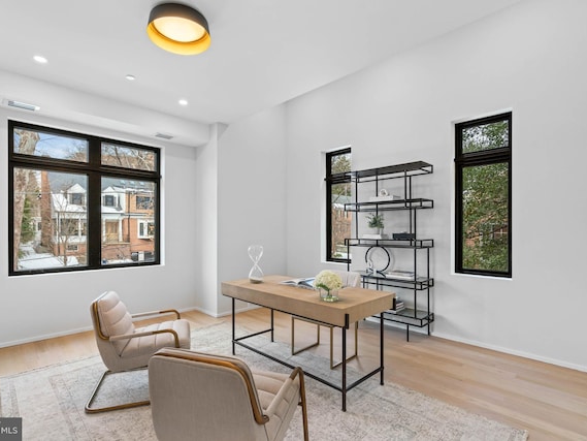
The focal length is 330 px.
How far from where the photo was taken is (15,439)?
6.75 feet

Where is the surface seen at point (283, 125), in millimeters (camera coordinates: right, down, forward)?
(-193, -1688, 5892)

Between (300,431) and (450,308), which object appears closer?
(300,431)

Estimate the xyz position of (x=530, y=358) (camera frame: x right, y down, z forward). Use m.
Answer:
(2.35, 1.38, 3.40)

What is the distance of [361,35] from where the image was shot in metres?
2.75

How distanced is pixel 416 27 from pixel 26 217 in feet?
14.9

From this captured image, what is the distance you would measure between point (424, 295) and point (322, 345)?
4.77 ft

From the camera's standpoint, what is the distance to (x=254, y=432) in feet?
4.63

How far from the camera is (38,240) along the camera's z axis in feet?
12.8

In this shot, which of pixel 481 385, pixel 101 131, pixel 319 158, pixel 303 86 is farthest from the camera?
pixel 319 158

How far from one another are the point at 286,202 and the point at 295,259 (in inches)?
40.1

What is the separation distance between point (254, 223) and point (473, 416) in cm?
381

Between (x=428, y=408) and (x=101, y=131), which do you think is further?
(x=101, y=131)

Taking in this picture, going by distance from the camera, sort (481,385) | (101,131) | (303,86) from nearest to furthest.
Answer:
(481,385) < (303,86) < (101,131)

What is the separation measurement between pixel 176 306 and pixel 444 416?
12.9 ft

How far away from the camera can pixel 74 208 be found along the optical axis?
13.8 ft

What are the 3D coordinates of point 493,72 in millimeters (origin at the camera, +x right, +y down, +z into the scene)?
(2144, -1585, 3652)

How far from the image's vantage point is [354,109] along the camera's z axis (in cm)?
492

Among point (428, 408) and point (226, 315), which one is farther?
point (226, 315)

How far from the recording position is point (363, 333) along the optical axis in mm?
4175

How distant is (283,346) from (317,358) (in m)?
0.49

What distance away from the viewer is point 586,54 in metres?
3.14

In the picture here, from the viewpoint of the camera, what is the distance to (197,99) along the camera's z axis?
13.3 ft
